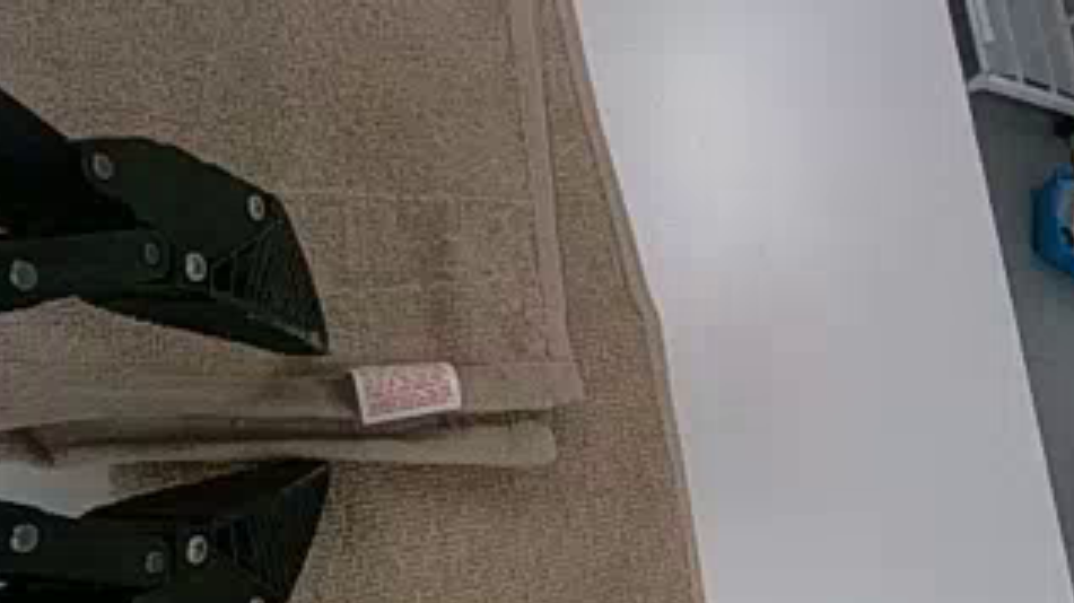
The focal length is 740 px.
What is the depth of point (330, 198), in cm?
22.8
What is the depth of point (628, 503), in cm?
25.0
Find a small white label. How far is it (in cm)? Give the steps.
Pixel: (408, 391)
Endpoints: (357, 397), (458, 380)
Span in the image = √((458 - 357)² + (397 - 380)²) = 102 px
Physical span ≈ 3.0 cm
Distance = focal length · physical span / span in the image = 740 · 3.0 / 102 = 21.8 cm
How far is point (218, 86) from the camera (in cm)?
22.3
